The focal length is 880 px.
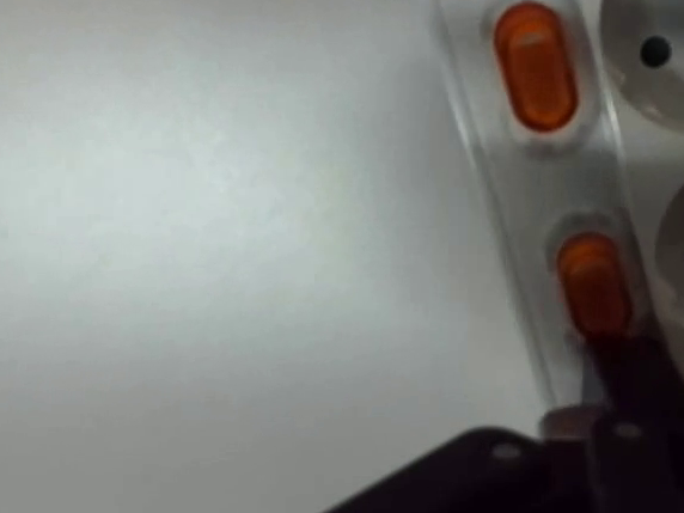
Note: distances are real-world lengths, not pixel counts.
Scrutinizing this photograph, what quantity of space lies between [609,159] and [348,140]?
2.59 inches

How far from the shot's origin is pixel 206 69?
20.0 centimetres

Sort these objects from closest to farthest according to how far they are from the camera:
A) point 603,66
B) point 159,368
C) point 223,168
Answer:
point 603,66 → point 223,168 → point 159,368

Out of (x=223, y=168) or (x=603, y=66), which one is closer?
(x=603, y=66)

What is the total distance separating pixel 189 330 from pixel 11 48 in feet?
0.242

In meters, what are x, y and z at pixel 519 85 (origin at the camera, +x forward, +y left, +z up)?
(0.149, -0.030, 0.029)

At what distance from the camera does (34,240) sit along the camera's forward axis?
220mm

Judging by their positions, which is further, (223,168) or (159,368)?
(159,368)

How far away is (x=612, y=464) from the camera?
11.0cm

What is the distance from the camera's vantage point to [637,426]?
0.122 metres

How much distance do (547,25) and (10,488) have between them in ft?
0.614

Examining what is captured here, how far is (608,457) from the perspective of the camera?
0.114 m

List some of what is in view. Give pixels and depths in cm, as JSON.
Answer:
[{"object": "oval orange plastic switch", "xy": [596, 280], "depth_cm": 15.8}]

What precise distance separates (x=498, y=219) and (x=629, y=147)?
27mm

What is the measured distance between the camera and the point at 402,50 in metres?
0.192

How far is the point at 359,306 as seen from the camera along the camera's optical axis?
0.704 feet

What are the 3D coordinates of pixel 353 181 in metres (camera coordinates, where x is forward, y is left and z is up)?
(0.204, -0.003, 0.017)

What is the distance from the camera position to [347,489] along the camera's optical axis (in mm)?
233
